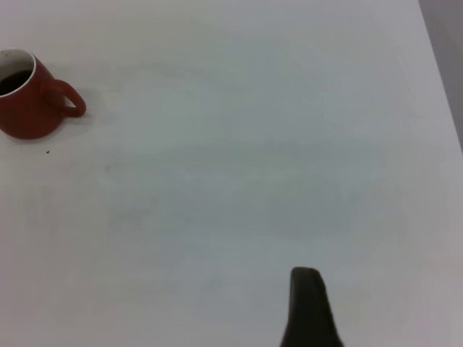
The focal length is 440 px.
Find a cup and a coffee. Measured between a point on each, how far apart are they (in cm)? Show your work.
Cup: pixel (34, 108), depth ≈ 53.8 cm
Coffee: pixel (11, 82), depth ≈ 56.4 cm
Difference in the image plane ≈ 5.4 cm
Depth difference = 56.4 - 53.8 = 2.6 cm
Straight-line distance = √(difference in the image plane² + depth difference²) = √(5.4² + 2.6²) = 6.0 cm
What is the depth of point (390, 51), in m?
0.625
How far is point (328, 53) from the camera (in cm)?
62.7
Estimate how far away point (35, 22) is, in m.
0.678
